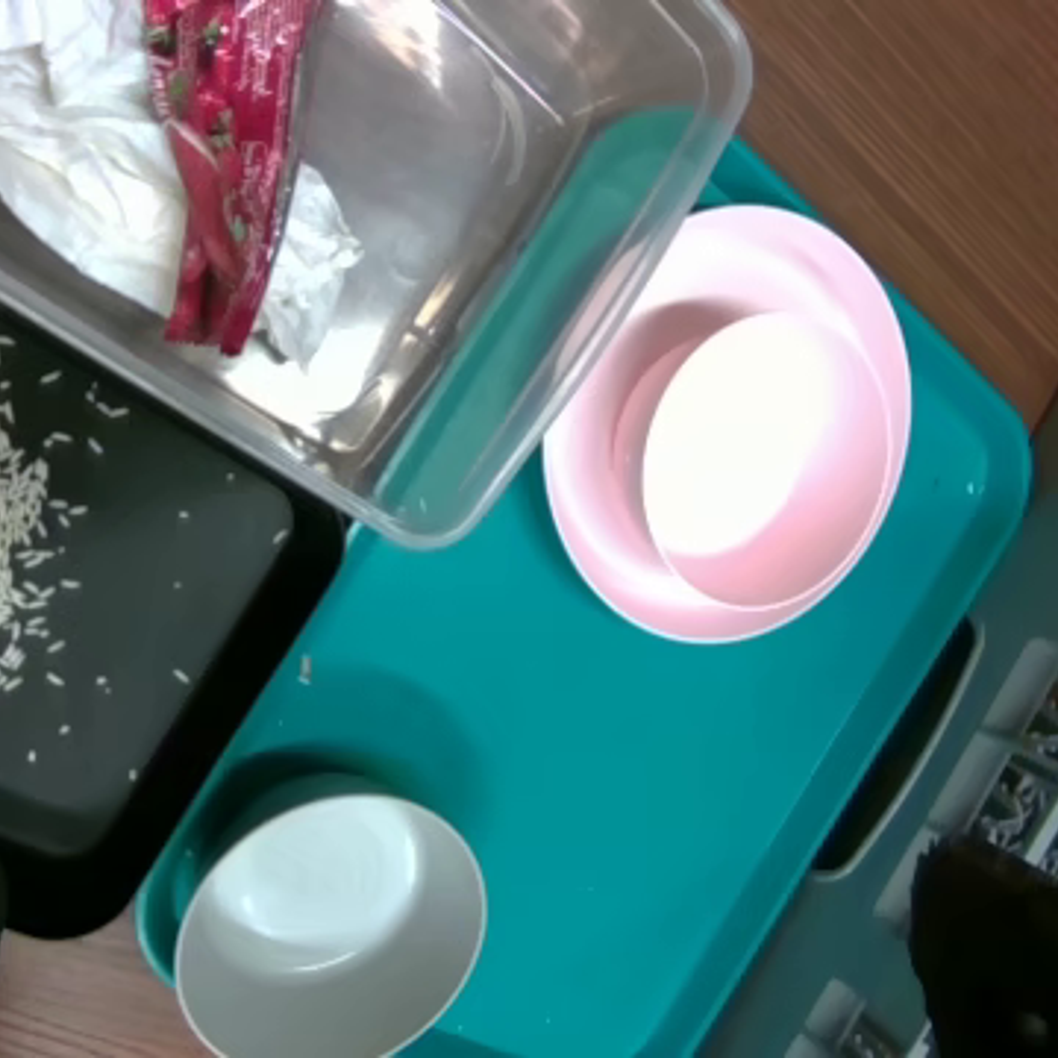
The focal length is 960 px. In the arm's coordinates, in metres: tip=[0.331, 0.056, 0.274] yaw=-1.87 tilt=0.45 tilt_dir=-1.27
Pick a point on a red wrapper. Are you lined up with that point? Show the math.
Red wrapper: at (218, 42)
Spot straight below the gripper: (181, 474)
Offset right in the image ≈ 0.012 m
Offset up in the image ≈ 0.137 m
Image right, in the arm's axes = (cos(yaw), sin(yaw)) = (cos(-1.87), sin(-1.87)) = (-0.295, -0.956)
Image up, in the arm's axes = (-sin(yaw), cos(yaw)) = (0.956, -0.295)
Move = offset right · image right + offset up · image up = 0.012 · (-0.295, -0.956) + 0.137 · (0.956, -0.295) = (0.127, -0.052) m
Target = tip + move = (0.331, 0.056) + (0.127, -0.052) = (0.458, 0.004) m
Length of the move = √(0.127² + (-0.052)²) = 0.137 m
Lined up (within 0.02 m)? 0.137 ≥ 0.02, so no
